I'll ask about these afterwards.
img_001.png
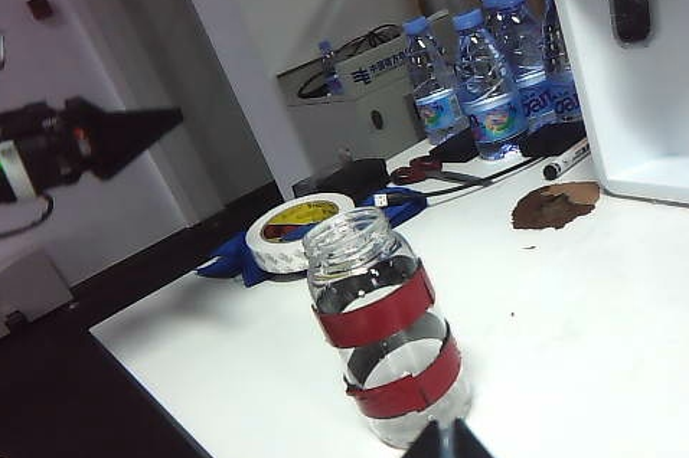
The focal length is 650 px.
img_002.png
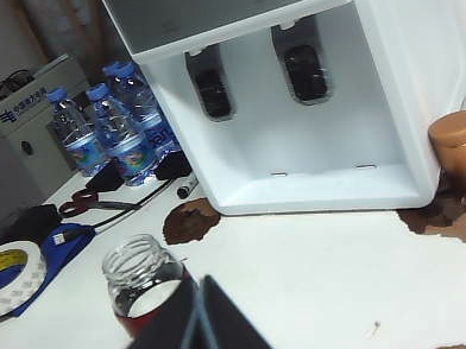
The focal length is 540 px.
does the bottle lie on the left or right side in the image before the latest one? right
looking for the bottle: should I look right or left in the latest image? left
